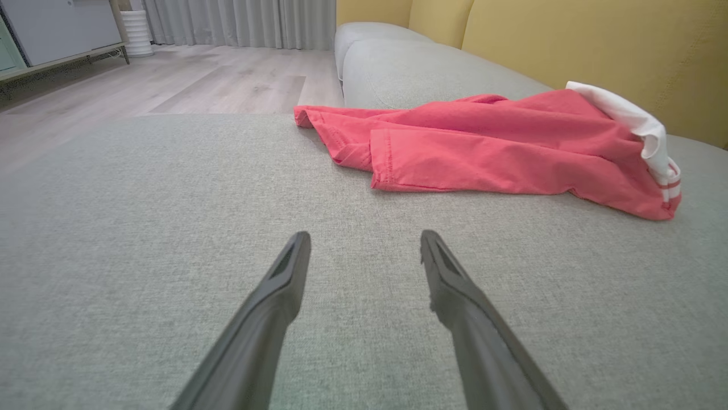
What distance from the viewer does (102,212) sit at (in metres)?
0.194

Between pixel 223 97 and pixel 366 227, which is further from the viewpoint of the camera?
pixel 223 97

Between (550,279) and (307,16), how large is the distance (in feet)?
12.150

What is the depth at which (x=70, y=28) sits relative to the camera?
1588mm

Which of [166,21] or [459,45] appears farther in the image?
[166,21]

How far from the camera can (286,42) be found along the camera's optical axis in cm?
312.3

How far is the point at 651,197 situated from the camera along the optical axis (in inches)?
8.51

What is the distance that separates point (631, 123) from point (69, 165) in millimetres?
486

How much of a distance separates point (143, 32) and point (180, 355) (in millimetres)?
3312

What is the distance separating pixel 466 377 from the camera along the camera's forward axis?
0.240ft

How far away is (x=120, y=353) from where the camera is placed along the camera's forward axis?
124 mm

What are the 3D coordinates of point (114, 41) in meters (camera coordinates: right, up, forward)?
(-1.896, 1.345, 1.993)

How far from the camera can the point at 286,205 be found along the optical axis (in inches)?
8.12

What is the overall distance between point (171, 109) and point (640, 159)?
1.760 metres

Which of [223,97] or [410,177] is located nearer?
[410,177]

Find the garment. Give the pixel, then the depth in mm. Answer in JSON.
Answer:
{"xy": [483, 154], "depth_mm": 237}

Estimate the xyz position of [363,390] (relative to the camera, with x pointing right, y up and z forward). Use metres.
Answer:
(0.000, -0.076, 0.122)

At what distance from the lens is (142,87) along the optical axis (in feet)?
5.465
